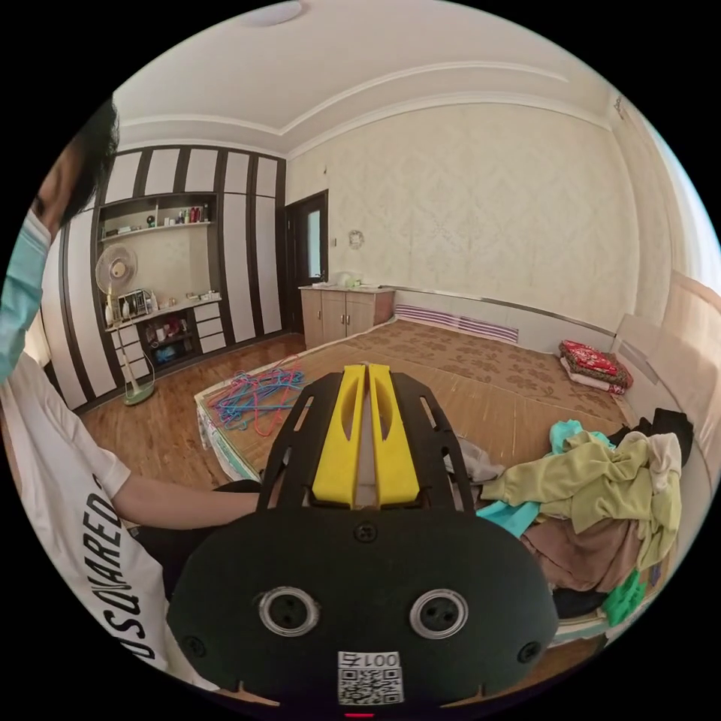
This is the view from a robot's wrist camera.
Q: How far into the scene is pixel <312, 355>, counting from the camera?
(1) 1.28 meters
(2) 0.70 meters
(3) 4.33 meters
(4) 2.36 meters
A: 1
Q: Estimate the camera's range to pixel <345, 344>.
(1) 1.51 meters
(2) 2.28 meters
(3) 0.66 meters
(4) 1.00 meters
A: 1
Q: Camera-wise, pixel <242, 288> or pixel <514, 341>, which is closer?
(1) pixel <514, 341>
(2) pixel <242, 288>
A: 1
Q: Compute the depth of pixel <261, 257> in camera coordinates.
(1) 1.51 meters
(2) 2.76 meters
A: 2
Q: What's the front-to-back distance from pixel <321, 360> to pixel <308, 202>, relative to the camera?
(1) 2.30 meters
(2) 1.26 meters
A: 2
